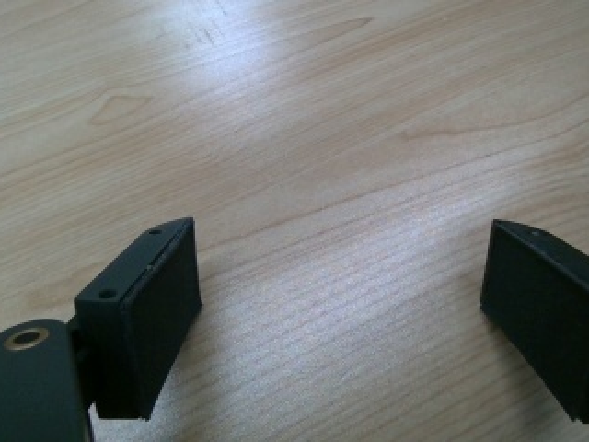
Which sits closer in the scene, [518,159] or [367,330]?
[367,330]

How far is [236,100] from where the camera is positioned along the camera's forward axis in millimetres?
138

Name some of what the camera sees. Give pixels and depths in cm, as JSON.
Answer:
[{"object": "light wooden table", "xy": [284, 118], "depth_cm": 13.3}]

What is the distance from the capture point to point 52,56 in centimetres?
15.2

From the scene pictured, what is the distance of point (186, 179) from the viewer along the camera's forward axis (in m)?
0.122

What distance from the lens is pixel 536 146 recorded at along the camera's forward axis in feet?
0.412

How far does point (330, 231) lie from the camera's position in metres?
0.113

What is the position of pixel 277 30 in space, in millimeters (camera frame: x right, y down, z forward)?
(-7, -75, 156)

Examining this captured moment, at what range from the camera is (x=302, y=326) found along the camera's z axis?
0.100 m

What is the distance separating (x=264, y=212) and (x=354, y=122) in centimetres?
4.5

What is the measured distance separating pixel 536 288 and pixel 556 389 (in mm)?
18

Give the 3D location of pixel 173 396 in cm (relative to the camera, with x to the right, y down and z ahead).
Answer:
(-2.8, 4.1, 9.3)

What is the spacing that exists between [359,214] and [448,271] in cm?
2.9

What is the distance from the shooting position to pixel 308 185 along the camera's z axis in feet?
0.395

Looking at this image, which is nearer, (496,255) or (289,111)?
(496,255)

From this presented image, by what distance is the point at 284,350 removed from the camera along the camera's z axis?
0.319 ft

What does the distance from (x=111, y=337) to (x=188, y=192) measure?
0.210 feet
